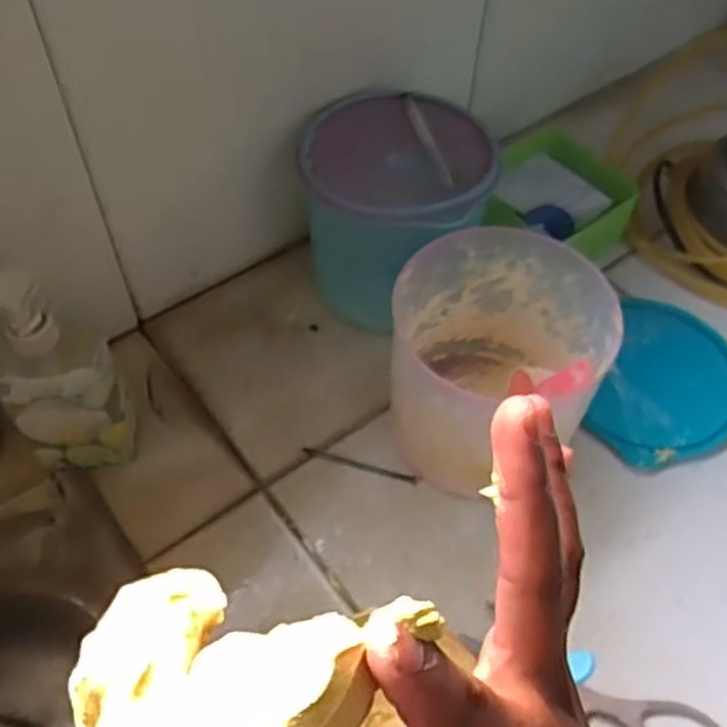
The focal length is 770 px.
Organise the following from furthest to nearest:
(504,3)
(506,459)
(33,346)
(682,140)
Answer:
(682,140) → (504,3) → (33,346) → (506,459)

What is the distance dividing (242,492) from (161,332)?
0.19 m

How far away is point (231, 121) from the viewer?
705mm

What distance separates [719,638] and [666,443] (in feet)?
0.53

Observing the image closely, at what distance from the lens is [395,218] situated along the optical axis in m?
0.61

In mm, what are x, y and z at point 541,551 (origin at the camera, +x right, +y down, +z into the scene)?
(49, 52, 216)

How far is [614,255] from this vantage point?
0.80 meters

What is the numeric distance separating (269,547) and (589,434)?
285mm

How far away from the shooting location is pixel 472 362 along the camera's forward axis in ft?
2.35

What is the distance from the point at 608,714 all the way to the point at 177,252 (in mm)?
520

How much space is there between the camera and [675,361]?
2.291 ft

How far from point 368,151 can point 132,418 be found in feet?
0.99

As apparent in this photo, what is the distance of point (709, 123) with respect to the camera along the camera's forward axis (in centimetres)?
84.2

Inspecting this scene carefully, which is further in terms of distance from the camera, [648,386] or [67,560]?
[648,386]

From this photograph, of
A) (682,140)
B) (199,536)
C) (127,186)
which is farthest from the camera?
(682,140)

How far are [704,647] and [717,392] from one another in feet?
0.74

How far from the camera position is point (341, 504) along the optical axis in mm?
625

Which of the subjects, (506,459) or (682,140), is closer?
(506,459)

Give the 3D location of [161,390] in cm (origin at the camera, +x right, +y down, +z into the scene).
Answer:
(-17.8, 2.4, 68.3)

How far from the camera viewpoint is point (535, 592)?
0.22 metres

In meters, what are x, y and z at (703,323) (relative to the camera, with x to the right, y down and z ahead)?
(0.322, -0.038, 0.732)

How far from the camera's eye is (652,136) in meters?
0.85

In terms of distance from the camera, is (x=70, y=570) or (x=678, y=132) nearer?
(x=70, y=570)
